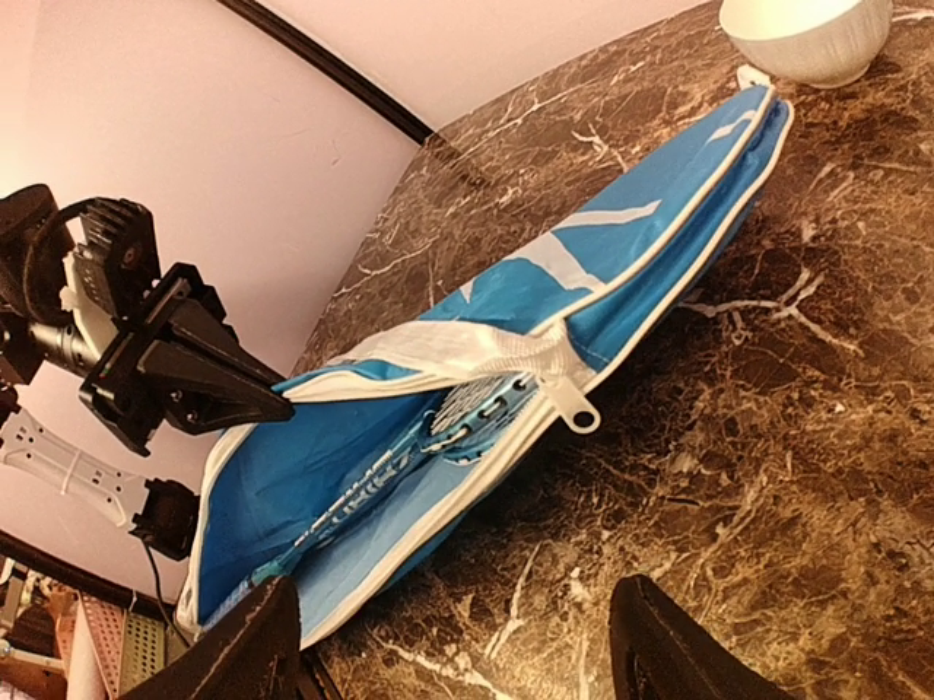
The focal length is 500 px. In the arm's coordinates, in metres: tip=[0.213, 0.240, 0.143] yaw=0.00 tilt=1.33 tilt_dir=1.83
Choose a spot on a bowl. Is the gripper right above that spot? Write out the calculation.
Bowl: pixel (815, 43)
Where the gripper would land: (702, 644)
Error right in the picture ≈ 0.196 m
Error up in the picture ≈ 0.219 m
Picture right, in the arm's axes = (cos(yaw), sin(yaw)) = (cos(0.00), sin(0.00)) = (1.000, 0.000)
Picture up, in the arm's axes = (-sin(yaw), cos(yaw)) = (0.000, 1.000)
Move = error right · picture right + error up · picture up = 0.196 · (1.000, 0.000) + 0.219 · (0.000, 1.000) = (0.196, 0.219) m
New position = tip + move = (0.213, 0.240) + (0.196, 0.219) = (0.409, 0.459) m
Distance to move = √(0.196² + 0.219²) = 0.294 m
Lined up (within 0.02 m)? 0.294 ≥ 0.02, so no
